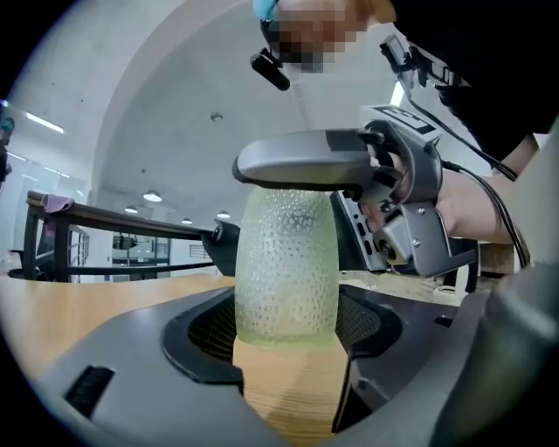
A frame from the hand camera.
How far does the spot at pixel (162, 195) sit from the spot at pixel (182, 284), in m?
The distance is about 5.638 meters.
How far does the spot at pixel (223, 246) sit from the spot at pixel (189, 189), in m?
The distance is about 4.665 meters.
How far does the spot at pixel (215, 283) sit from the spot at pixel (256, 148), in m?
The distance is about 0.540 meters.
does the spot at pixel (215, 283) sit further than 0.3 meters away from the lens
yes
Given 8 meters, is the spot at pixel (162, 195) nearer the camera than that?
yes
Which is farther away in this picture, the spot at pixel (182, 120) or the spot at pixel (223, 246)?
It's the spot at pixel (182, 120).
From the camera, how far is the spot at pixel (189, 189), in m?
I'd estimate 4.136 meters.
